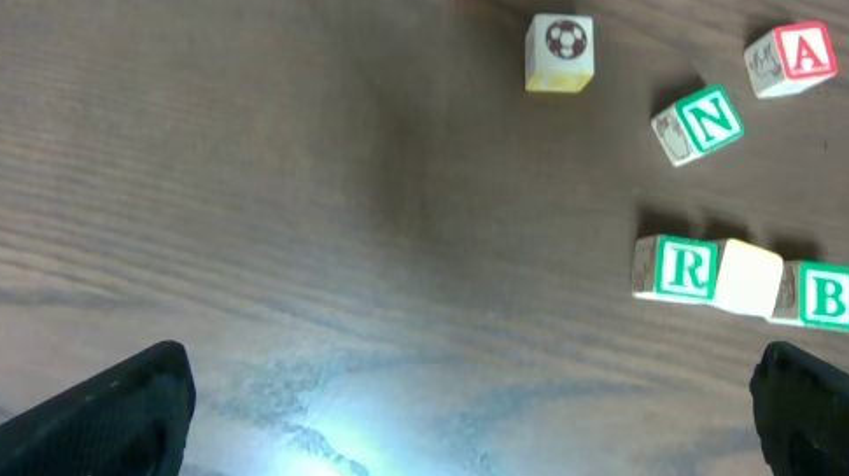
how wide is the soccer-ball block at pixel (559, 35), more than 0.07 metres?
no
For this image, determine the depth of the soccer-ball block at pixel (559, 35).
28.4 centimetres
